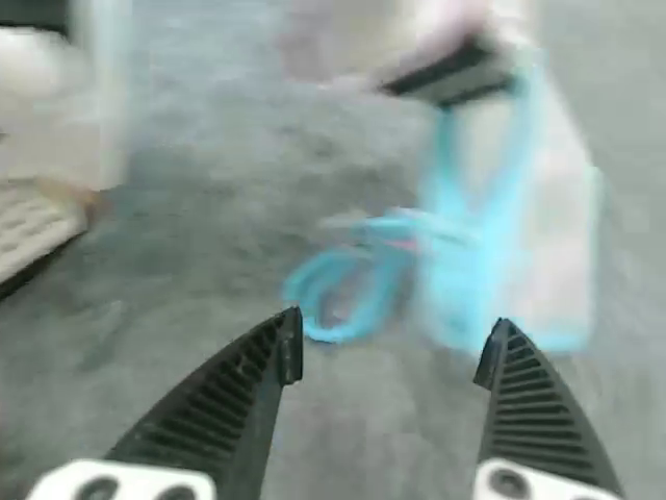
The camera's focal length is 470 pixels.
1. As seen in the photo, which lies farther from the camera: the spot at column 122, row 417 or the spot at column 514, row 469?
spot at column 122, row 417
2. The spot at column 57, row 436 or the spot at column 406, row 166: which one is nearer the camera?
spot at column 57, row 436
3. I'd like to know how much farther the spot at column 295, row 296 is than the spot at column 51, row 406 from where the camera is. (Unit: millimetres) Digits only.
47
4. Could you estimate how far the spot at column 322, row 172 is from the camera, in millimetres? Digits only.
276
